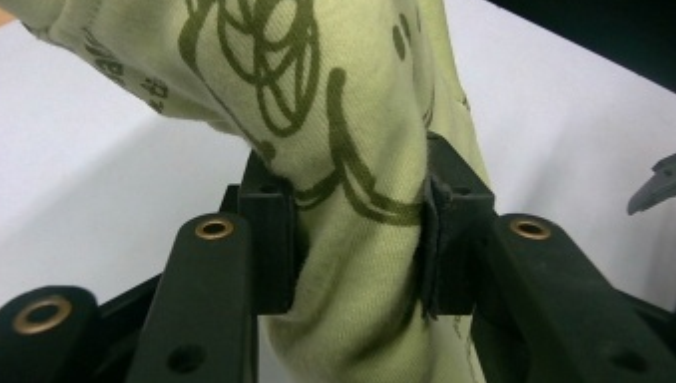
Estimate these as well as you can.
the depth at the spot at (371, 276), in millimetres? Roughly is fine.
76 mm
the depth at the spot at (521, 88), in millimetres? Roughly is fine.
329 mm
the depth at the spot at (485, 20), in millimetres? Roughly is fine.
370 mm
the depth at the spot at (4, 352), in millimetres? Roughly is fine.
51 mm
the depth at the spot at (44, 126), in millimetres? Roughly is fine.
249 mm
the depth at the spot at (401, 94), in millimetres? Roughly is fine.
76 mm
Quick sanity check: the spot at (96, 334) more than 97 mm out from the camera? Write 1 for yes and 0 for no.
0
